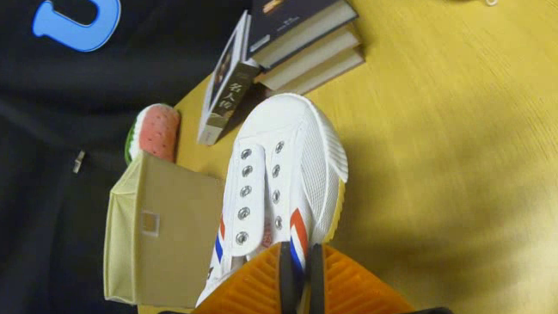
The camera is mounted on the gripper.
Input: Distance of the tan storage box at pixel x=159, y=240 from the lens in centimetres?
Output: The camera is separated from the tan storage box at pixel x=159, y=240 by 35.2 cm.
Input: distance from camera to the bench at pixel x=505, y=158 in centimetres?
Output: The range from the camera to the bench at pixel x=505, y=158 is 20.3 cm.
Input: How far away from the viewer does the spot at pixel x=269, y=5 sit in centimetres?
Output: The spot at pixel x=269, y=5 appears at a camera distance of 41.4 cm.
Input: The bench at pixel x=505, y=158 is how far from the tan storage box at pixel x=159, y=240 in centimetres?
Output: The Euclidean distance from the tan storage box at pixel x=159, y=240 to the bench at pixel x=505, y=158 measures 42.5 cm.
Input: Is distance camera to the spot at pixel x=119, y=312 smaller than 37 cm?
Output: No
